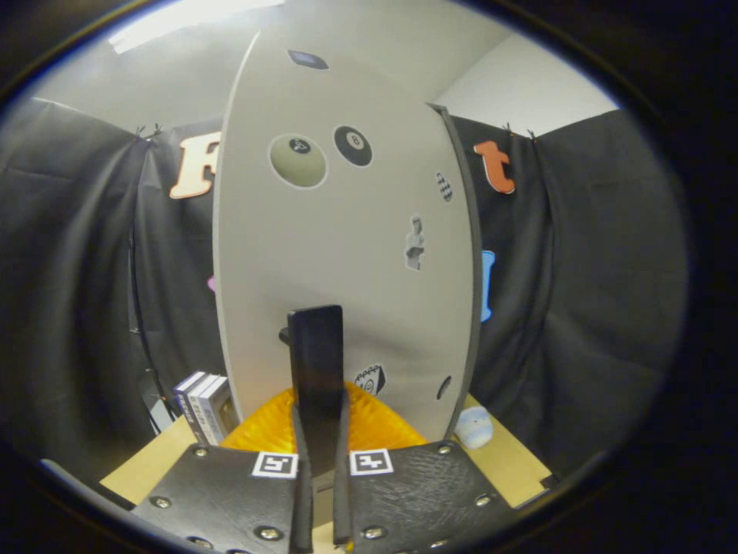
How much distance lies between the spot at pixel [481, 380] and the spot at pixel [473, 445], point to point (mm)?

583 mm

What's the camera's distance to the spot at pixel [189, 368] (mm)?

708 mm

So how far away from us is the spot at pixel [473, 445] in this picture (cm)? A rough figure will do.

57 cm

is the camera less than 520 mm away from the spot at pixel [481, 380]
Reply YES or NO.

NO

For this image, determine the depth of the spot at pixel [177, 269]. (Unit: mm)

710 mm

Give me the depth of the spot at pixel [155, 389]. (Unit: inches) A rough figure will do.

26 in

